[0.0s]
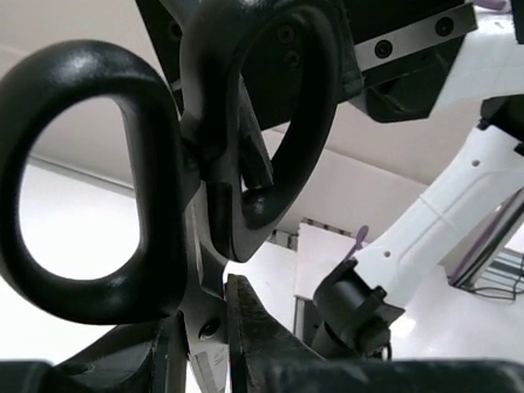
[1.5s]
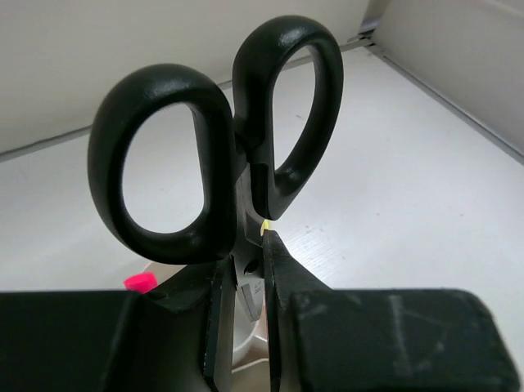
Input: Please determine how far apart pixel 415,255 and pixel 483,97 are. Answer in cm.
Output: 39.5 centimeters
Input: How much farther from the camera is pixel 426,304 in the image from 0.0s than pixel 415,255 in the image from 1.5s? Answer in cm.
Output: 34.0 centimeters
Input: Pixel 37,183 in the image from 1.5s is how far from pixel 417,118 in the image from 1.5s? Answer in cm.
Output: 59.1 centimeters
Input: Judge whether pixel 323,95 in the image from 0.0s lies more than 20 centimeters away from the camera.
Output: No
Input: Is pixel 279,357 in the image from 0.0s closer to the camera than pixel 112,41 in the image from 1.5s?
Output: Yes
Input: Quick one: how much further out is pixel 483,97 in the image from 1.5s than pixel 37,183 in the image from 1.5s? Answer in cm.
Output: 18.8 centimeters
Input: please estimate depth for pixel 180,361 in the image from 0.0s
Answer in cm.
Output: 10.5 centimeters
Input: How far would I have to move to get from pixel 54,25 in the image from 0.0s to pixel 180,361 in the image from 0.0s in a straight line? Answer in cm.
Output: 73.5 centimeters
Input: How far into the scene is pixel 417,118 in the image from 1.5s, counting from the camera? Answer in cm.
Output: 55.7 centimeters
